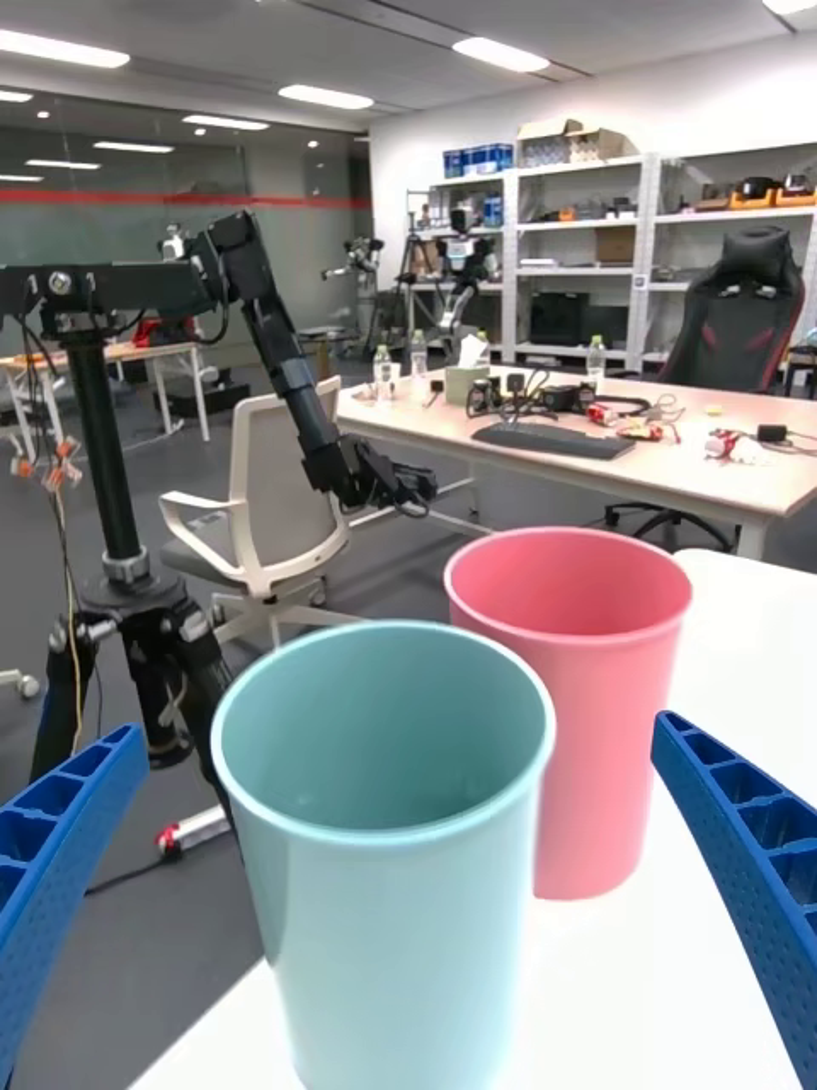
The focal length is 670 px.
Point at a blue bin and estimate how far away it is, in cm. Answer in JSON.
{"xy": [388, 837], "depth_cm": 25.6}
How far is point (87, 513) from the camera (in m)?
3.77
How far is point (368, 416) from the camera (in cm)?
230.0
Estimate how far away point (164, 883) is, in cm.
146.3
